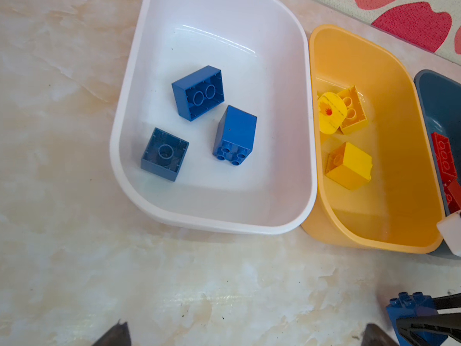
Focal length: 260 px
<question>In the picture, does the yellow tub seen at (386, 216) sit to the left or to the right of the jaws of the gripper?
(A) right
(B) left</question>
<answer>A</answer>
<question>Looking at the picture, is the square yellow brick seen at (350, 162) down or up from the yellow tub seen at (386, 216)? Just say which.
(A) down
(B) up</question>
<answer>B</answer>
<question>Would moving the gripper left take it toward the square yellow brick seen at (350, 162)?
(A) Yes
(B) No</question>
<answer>B</answer>
